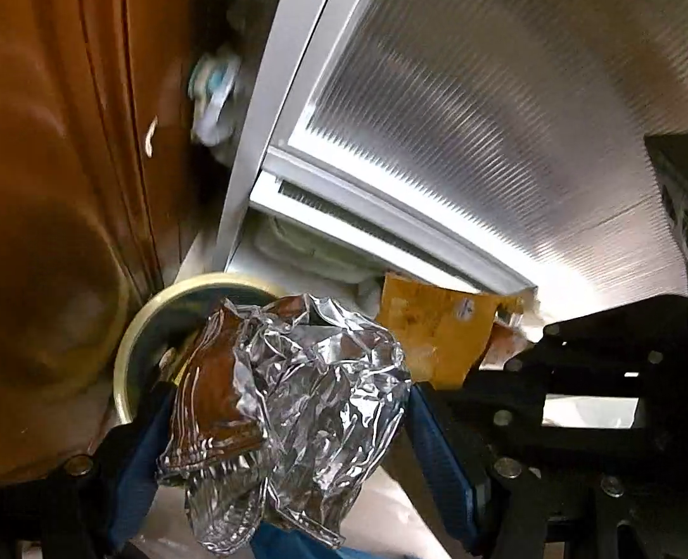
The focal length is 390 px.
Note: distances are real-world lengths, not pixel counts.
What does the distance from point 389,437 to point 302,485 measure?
1.12 inches

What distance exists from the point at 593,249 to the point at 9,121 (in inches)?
13.82

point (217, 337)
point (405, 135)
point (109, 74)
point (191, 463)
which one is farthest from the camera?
point (405, 135)

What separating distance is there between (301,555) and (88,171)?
52.7cm

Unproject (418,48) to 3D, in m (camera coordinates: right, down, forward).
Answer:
(0.042, -0.116, 0.171)

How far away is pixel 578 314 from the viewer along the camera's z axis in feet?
1.030

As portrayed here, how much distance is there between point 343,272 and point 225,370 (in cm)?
40.5

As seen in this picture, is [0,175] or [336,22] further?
[336,22]

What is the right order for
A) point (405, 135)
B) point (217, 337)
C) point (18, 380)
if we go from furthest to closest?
point (405, 135) → point (18, 380) → point (217, 337)

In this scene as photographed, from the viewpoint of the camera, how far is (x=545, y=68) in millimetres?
156

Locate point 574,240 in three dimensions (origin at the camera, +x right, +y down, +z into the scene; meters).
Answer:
(0.178, -0.030, 0.261)

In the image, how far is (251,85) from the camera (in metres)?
0.230

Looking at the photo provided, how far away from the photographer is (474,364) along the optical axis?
0.502ft

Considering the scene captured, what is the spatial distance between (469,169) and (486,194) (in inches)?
1.01

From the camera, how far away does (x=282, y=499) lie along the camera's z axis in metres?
0.087

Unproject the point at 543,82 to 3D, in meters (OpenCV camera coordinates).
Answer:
(0.106, -0.100, 0.163)

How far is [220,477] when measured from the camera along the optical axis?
0.084 meters

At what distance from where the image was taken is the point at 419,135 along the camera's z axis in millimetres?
227

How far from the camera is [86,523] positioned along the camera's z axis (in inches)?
1.95

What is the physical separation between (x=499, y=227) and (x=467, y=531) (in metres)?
0.249

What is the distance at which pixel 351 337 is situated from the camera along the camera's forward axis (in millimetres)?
111

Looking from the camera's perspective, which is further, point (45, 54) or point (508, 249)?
point (508, 249)

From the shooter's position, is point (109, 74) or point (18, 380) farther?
point (18, 380)
